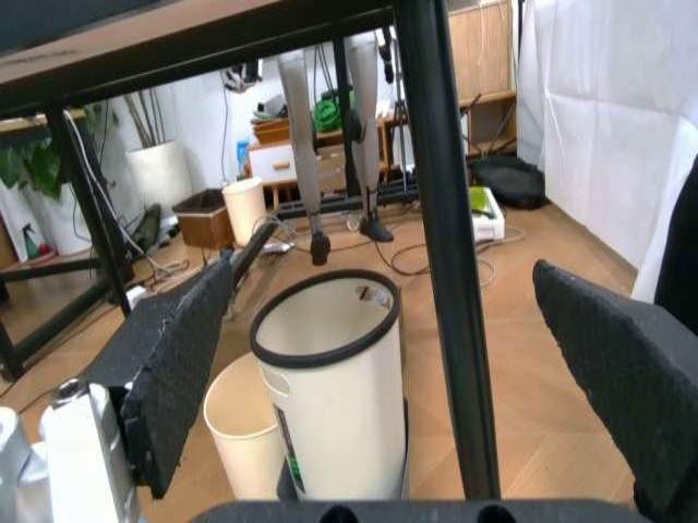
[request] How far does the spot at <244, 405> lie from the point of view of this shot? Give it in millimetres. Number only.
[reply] 819
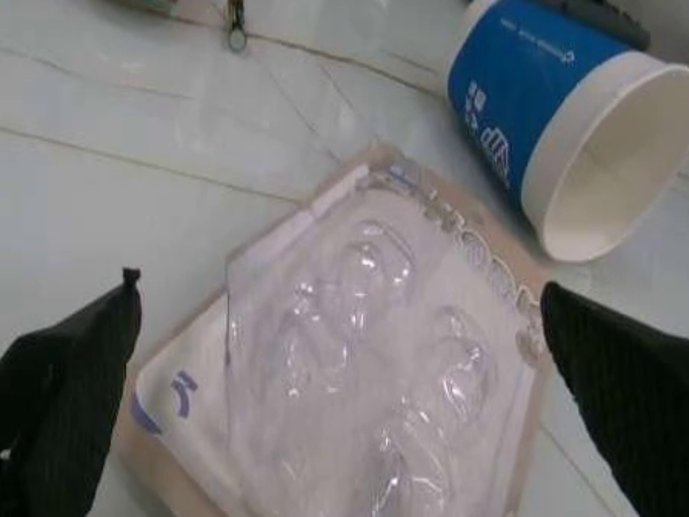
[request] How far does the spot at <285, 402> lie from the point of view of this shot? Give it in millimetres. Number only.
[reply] 165
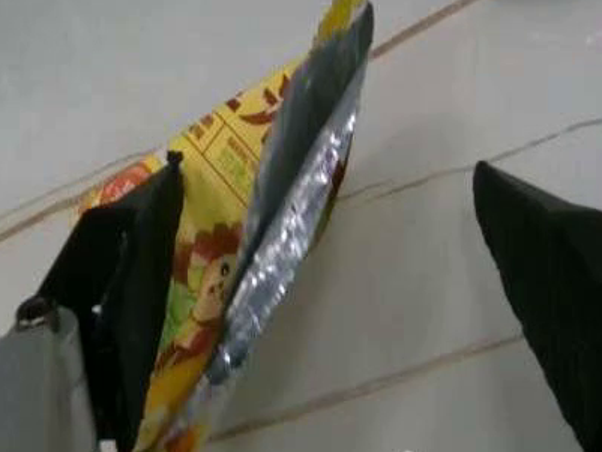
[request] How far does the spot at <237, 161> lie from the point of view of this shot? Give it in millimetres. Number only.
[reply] 137
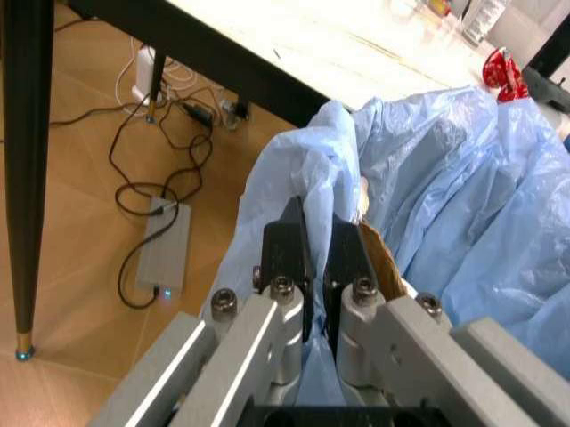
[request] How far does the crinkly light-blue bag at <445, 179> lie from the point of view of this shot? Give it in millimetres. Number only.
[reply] 202
